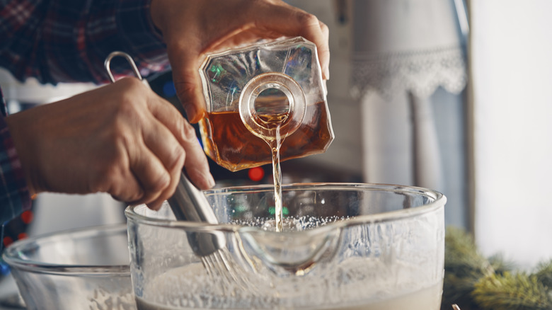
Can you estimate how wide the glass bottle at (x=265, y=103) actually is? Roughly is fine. 9cm
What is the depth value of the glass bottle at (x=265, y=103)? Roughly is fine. 63cm
